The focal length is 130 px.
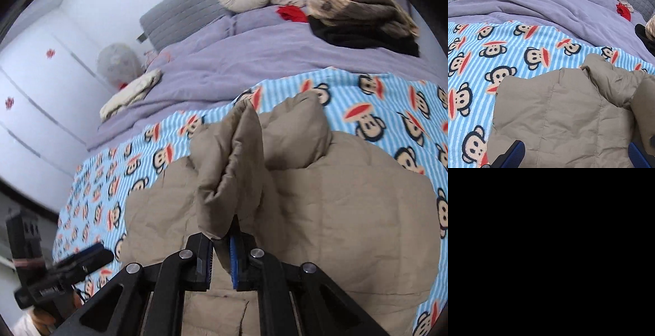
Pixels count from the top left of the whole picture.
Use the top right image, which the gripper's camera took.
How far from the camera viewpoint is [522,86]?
0.744 ft

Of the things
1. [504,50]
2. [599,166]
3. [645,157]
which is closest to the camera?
[645,157]

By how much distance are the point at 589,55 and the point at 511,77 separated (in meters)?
0.198

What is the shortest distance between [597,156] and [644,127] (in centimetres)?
10.8

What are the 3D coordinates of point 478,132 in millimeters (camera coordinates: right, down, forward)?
(-145, 84, 200)

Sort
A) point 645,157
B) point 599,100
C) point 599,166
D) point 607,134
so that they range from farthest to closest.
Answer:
point 599,100, point 607,134, point 599,166, point 645,157

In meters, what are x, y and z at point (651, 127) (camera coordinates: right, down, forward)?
(0.176, 0.072, 0.160)

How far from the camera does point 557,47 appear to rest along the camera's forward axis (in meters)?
0.363

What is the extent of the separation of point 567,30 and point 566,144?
1.317 feet

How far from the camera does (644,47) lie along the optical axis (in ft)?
1.724

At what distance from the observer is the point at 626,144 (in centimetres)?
19.8

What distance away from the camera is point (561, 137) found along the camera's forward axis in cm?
18.8

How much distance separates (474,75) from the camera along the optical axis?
26.3 centimetres

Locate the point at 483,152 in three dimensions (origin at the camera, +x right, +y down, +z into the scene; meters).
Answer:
(-0.133, 0.116, 0.181)

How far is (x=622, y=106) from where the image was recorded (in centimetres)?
26.0

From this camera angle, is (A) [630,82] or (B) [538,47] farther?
(B) [538,47]

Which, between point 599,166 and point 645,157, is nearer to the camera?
point 645,157

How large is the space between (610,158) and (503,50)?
1.170ft

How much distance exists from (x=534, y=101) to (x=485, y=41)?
269mm

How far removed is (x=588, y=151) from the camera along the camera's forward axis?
0.594ft

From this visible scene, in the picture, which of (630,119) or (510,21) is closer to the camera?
(630,119)

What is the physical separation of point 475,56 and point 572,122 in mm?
299

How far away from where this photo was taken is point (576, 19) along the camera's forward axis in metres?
0.471
